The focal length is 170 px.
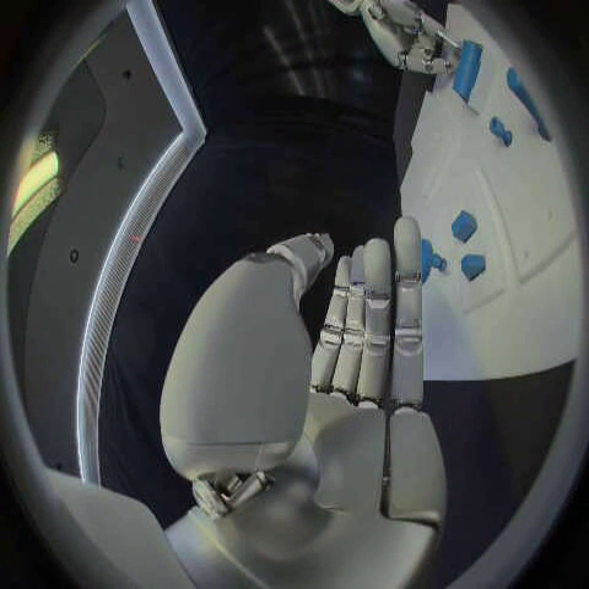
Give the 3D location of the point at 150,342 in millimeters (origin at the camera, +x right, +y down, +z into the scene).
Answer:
(-939, 253, 811)

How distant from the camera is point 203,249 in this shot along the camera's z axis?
36.50 inches

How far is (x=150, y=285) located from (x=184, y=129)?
141.6cm

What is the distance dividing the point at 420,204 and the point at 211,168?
4.927ft

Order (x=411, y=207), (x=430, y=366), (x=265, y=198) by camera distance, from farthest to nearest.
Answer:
1. (x=265, y=198)
2. (x=411, y=207)
3. (x=430, y=366)

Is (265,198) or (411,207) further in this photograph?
(265,198)

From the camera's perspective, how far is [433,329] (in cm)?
16.7

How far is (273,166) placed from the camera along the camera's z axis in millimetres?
1018

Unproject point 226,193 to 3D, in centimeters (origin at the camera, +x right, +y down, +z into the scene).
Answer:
(-48.5, -56.8, 102.6)

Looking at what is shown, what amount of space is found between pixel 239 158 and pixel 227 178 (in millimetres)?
188

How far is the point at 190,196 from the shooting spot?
1098mm

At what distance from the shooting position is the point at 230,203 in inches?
38.95

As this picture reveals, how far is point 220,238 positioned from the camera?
3.030ft

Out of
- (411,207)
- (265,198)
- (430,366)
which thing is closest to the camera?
(430,366)

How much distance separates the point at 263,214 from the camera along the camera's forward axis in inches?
36.10

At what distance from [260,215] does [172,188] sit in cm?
110.1

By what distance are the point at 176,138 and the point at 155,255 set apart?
109.1cm

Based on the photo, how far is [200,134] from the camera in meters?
1.36

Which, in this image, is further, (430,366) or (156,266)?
(156,266)

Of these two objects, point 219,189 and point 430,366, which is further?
point 219,189

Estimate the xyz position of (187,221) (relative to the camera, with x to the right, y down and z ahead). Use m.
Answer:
(-0.798, -0.429, 1.025)

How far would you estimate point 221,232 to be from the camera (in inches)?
36.83

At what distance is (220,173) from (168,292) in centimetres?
82.0
